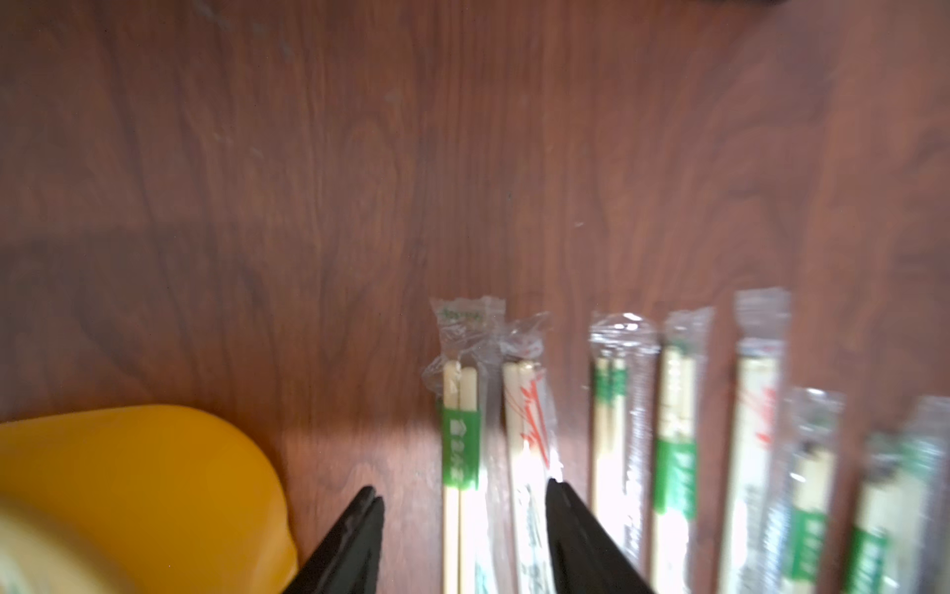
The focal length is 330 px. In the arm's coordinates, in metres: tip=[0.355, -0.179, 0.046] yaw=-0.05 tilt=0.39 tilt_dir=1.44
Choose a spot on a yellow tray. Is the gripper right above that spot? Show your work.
Yellow tray: pixel (128, 488)
Going straight down, the gripper lands at: (467, 440)
Offset right in the image ≈ -0.088 m
Offset up in the image ≈ 0.007 m, ignoring height (the point only appears below the landing spot because of the viewpoint)
Image right, in the arm's axes = (cos(yaw), sin(yaw)) = (cos(-0.05), sin(-0.05)) = (0.999, -0.050)
Image up, in the arm's axes = (-sin(yaw), cos(yaw)) = (0.050, 0.999)
Move = offset right * image right + offset up * image up = -0.088 * (0.999, -0.050) + 0.007 * (0.050, 0.999) = (-0.088, 0.011) m
New position = tip + move = (0.355, -0.179) + (-0.088, 0.011) = (0.267, -0.168) m
Distance to move = sqrt((-0.088)^2 + 0.011^2) = 0.089 m
Lined up (within 0.02 m)? 0.089 >= 0.02, so no
